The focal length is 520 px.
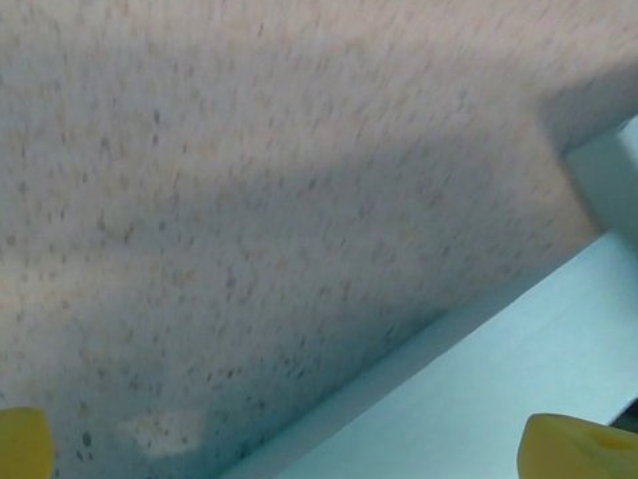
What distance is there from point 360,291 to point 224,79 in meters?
0.12

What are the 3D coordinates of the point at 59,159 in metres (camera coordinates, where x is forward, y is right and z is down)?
(0.216, -0.112, -0.034)

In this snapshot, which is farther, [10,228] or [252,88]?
[252,88]

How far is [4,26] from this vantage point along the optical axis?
0.22m

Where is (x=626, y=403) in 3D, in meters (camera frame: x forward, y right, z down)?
(0.171, 0.097, 0.052)

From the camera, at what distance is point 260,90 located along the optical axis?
0.26 metres

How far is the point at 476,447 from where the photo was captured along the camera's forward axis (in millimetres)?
153

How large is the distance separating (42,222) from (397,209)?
0.17 m

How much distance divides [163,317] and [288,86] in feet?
0.43

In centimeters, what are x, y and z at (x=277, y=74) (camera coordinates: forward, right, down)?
(26.3, -2.1, -8.3)

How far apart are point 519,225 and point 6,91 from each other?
10.32 inches

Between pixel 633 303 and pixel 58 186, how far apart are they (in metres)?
0.22

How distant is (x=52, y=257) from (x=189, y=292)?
58 millimetres

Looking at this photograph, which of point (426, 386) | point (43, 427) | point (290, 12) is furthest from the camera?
point (290, 12)

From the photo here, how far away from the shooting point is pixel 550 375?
0.540ft

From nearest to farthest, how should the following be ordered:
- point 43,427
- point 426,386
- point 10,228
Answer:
point 43,427
point 426,386
point 10,228

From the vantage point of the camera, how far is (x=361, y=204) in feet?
0.86

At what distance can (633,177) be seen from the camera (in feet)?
0.92

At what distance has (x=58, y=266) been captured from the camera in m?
0.21

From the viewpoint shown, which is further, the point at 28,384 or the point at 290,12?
the point at 290,12

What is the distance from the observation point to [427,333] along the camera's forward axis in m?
0.25

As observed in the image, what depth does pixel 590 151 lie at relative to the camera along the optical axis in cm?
29.4

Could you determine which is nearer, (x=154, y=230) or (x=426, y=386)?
(x=426, y=386)
